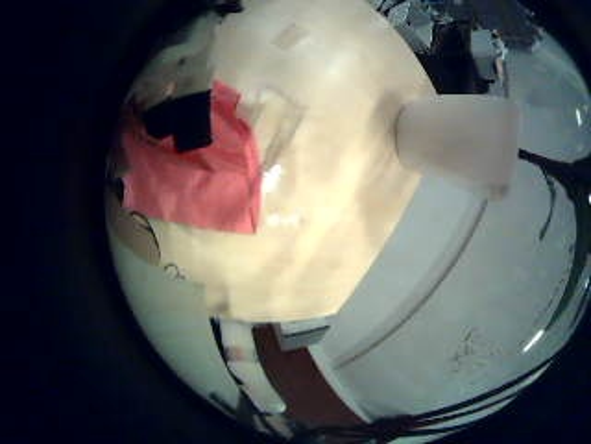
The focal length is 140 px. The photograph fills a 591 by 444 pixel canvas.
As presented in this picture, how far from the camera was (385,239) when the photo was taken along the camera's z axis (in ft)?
1.233

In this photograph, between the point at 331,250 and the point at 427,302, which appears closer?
the point at 331,250

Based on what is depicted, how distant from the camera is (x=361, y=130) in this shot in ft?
0.707

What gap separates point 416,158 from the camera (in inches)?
9.32

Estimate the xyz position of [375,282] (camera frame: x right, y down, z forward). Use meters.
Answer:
(0.140, 0.575, 0.823)

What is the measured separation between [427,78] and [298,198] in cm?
39.7

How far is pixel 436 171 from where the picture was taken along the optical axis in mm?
219

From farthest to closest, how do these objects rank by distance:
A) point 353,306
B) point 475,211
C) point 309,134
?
1. point 353,306
2. point 475,211
3. point 309,134

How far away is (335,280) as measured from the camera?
0.327 metres

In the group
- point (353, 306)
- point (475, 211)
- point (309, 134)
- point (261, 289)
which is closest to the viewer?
point (309, 134)

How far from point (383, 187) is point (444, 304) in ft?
2.394

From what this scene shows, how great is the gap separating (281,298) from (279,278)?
82 mm

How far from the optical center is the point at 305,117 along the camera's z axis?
0.165m

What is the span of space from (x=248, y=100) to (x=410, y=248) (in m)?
0.876

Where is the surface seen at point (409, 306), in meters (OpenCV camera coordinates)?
(0.313, 0.637, 0.630)

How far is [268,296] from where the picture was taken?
0.761ft

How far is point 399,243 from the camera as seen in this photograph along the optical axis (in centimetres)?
79.4

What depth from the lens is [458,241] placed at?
573 mm

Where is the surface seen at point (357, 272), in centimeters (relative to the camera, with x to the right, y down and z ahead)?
(0.7, 22.3, 36.8)

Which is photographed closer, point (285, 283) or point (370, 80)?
point (370, 80)

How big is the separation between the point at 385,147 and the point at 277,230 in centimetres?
24.0

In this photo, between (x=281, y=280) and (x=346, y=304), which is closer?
(x=281, y=280)

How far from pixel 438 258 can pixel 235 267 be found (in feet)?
2.665
